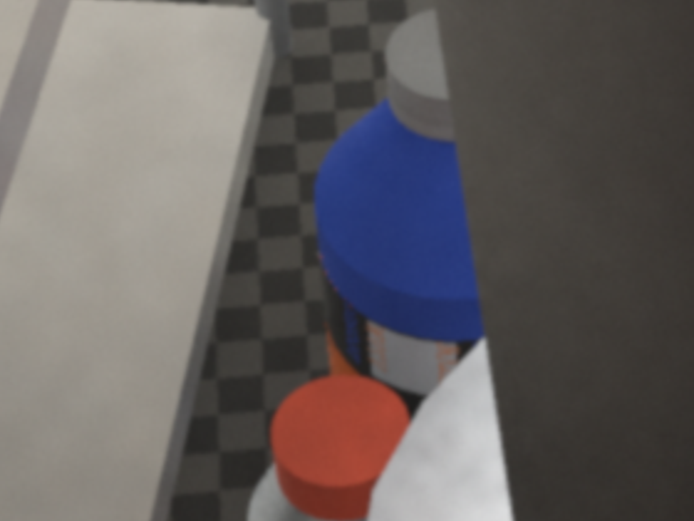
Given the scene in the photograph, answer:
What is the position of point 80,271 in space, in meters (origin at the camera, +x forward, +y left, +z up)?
(0.648, 0.074, -0.003)

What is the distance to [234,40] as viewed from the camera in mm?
707

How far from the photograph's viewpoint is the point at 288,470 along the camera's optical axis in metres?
0.49

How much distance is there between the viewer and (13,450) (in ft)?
2.00

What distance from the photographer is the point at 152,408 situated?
0.61 meters

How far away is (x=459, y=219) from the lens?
0.52 m

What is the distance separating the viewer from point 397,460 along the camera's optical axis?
1.305 ft

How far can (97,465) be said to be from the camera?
603mm

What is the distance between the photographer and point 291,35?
0.72 meters

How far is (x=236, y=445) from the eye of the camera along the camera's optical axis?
0.62 m
